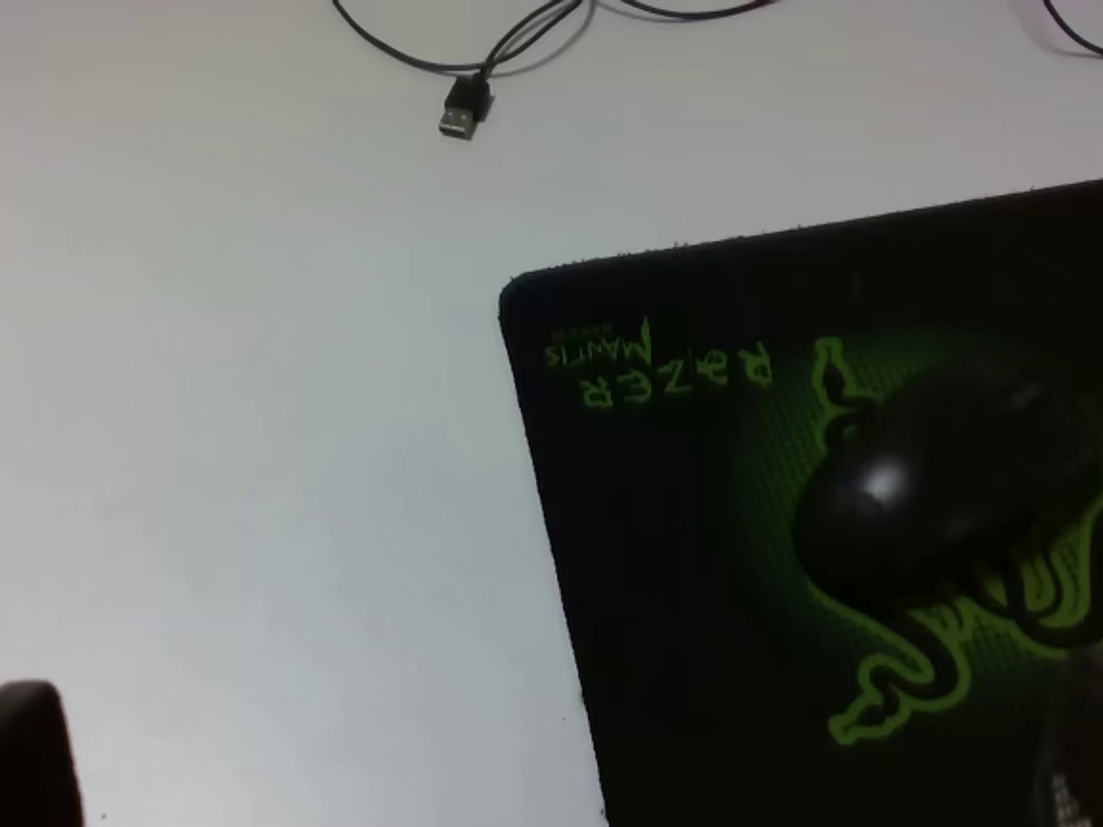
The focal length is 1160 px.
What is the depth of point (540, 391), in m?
0.422
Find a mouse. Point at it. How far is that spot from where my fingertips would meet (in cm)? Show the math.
Where the fingertips would meet: pixel (545, 748), depth ≈ 12.4 cm
Mouse: pixel (981, 458), depth ≈ 36.3 cm
Ahead = object depth − fingertip depth = 36.3 − 12.4 = 23.9 cm
Right of the fingertips ≈ 14.2 cm
Down from the fingertips ≈ -3.2 cm
Distance = √(ahead² + right² + down²) = √(23.9² + 14.2² + (-3.2)²) = 28.0 cm
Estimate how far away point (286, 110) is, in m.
0.503
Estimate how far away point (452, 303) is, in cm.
44.6
